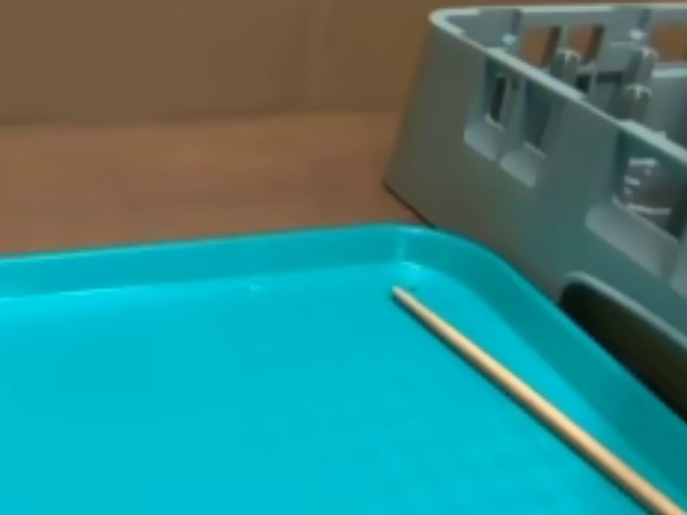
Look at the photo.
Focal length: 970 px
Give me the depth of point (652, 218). Point (652, 218) sits about 44.5 cm away.
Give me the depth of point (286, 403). Point (286, 403) sits about 39.4 cm away.
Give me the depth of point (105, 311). Point (105, 311) sits about 42.6 cm away.
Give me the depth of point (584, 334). Point (584, 334) sits about 44.6 cm away.
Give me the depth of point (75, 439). Point (75, 439) sits about 35.2 cm away.
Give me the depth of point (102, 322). Point (102, 322) sits about 41.9 cm away.
